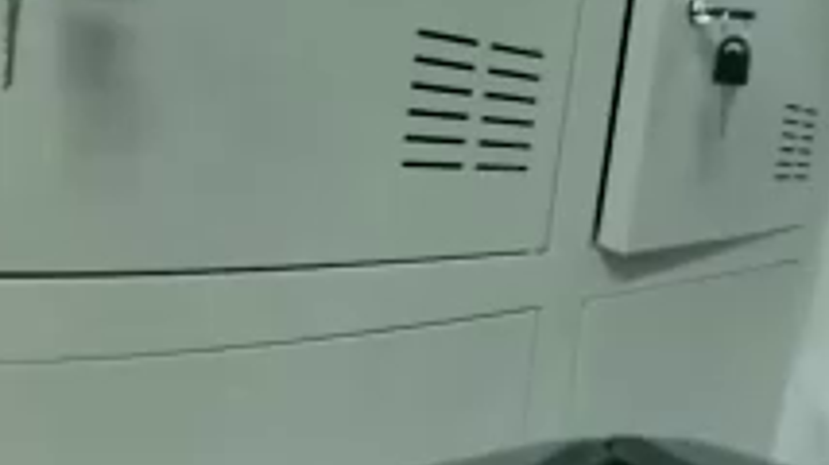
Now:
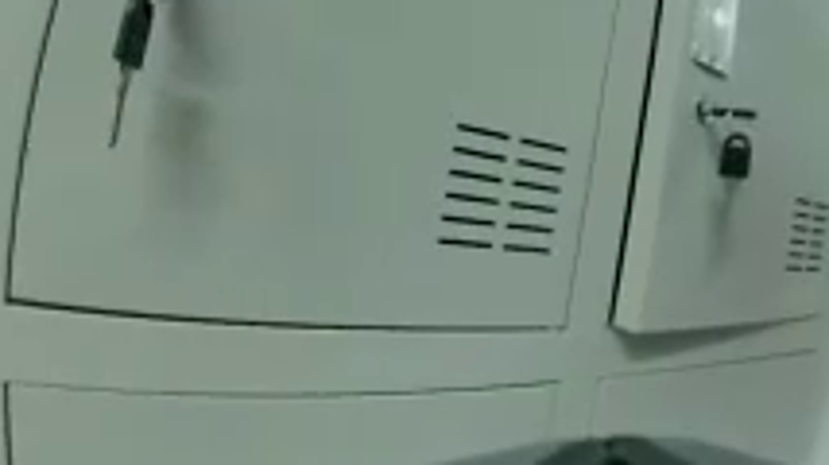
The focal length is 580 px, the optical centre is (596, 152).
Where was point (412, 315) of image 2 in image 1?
[377, 248]
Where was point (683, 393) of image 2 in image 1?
[670, 310]
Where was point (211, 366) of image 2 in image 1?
[155, 323]
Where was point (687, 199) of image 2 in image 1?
[676, 107]
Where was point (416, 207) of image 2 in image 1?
[375, 127]
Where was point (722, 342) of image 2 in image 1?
[708, 256]
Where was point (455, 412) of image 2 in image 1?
[430, 347]
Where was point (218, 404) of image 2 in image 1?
[169, 363]
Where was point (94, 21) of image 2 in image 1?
out of view
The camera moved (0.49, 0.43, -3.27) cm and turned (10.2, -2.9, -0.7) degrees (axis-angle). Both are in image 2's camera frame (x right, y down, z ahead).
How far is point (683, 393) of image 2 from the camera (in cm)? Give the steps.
In image 1: (670, 310)
Lens distortion: too large to triangulate
Estimated depth ≈ 38.7 cm
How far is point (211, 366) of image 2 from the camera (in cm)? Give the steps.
In image 1: (155, 323)
Lens distortion: too large to triangulate
Estimated depth ≈ 20.4 cm
